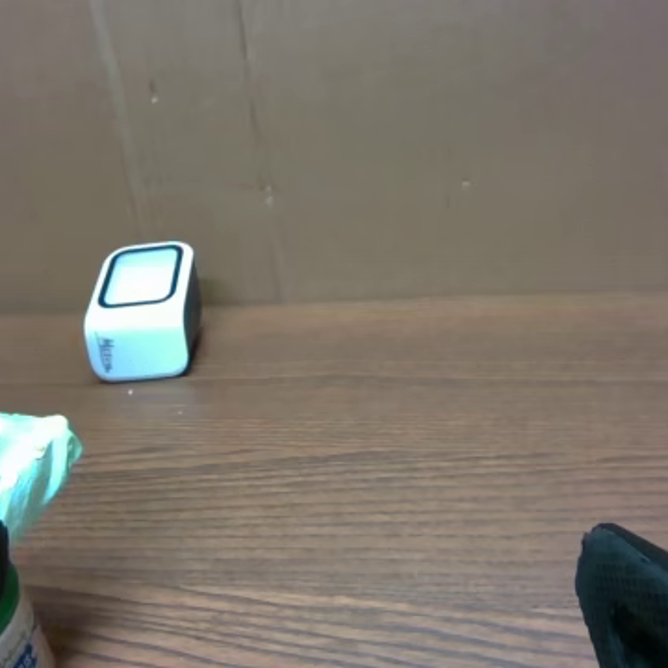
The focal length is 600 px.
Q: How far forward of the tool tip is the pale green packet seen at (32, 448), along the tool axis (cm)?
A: Around 14.3cm to go.
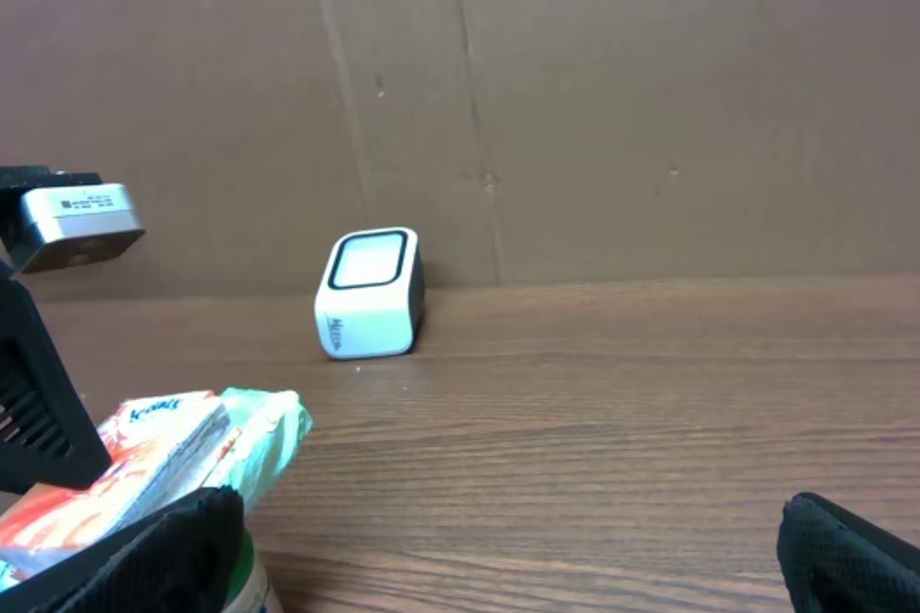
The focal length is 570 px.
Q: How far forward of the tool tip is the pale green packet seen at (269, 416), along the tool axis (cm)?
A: Around 14.6cm to go.
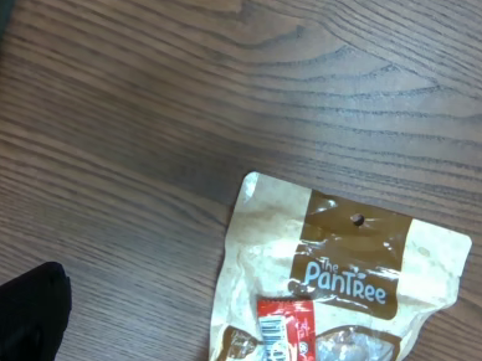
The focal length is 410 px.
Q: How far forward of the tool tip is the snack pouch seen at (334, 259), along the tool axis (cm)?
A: Around 12.2cm to go.
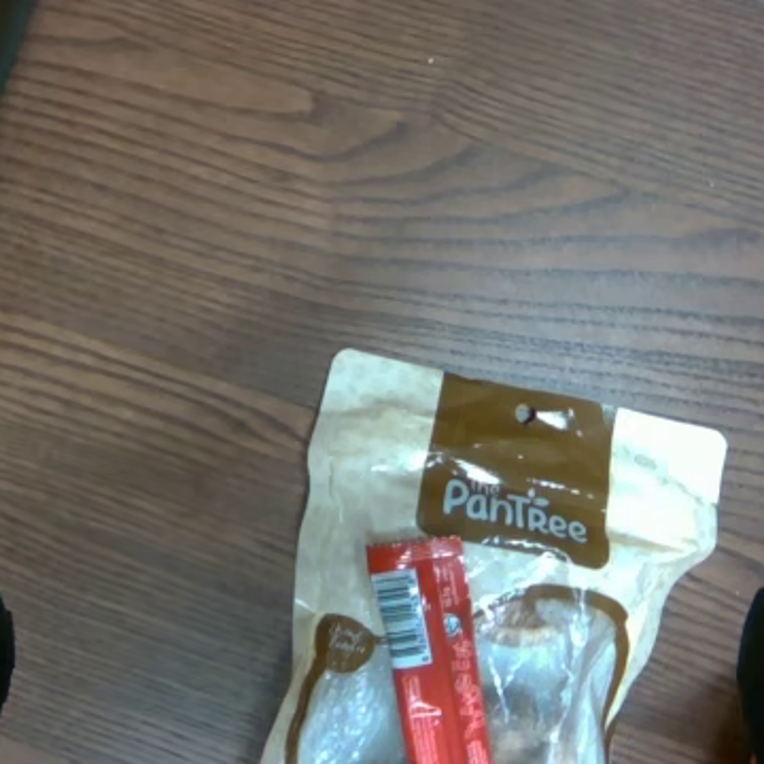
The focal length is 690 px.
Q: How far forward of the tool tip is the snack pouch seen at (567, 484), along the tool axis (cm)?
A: Around 14.3cm to go.
